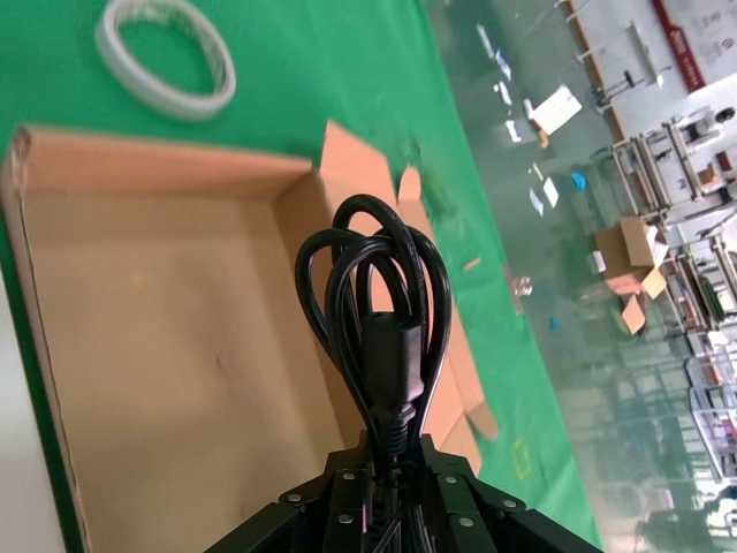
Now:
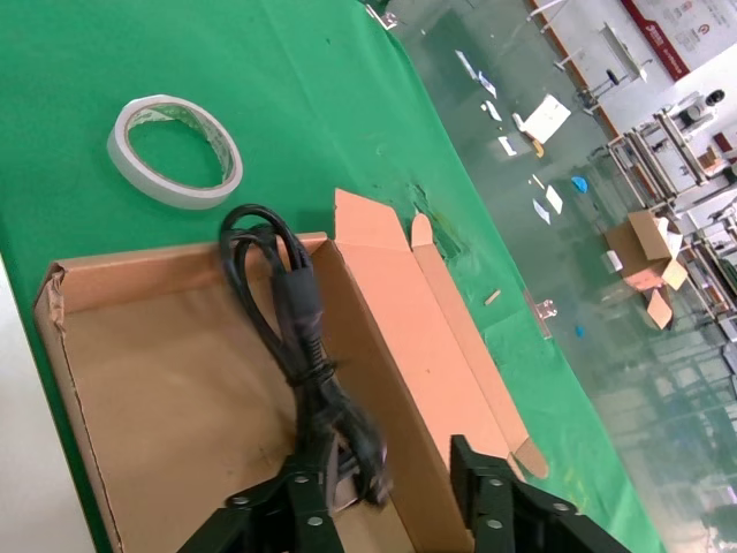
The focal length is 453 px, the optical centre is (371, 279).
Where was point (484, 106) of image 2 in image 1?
[496, 87]
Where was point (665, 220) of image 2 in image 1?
[654, 229]
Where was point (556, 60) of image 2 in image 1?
[576, 52]
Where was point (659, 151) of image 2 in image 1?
[661, 161]
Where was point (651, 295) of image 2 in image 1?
[628, 300]
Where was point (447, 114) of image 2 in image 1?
[458, 89]
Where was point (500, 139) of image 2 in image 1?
[507, 124]
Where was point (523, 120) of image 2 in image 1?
[533, 108]
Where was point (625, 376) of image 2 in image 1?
[591, 376]
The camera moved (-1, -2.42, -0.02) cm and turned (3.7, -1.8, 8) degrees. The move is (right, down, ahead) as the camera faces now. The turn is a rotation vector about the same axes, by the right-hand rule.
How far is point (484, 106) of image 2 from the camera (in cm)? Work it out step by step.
In image 1: (496, 87)
Lens distortion: small
Without the rotation = (496, 87) rotated by (-3.7, 1.8, -8) degrees = (482, 103)
Shift in y = 103 - 106 = -3 px, too small to triangulate
Depth ≈ 367.7 cm
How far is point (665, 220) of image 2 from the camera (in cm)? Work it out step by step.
In image 1: (654, 229)
Lens distortion: small
Without the rotation = (654, 229) rotated by (-3.7, 1.8, -8) degrees = (664, 217)
Shift in y = 217 - 220 = -3 px, too small to triangulate
Depth ≈ 395.6 cm
